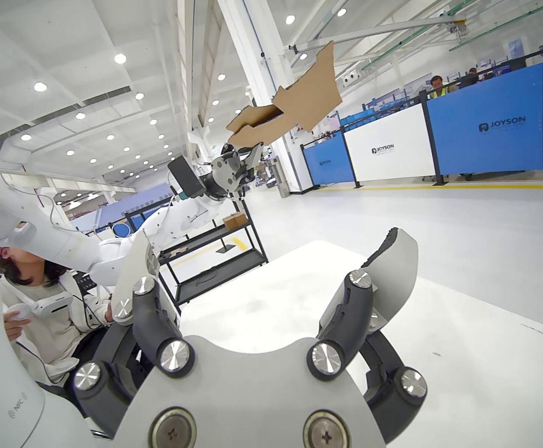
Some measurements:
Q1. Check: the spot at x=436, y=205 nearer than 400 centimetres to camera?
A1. yes

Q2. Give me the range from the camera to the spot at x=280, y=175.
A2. 466 centimetres

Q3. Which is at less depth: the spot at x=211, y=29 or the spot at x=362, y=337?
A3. the spot at x=362, y=337

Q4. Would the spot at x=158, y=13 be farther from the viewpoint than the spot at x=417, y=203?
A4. yes

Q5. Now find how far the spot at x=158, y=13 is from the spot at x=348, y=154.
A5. 368 centimetres

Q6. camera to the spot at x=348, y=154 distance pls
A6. 346 centimetres

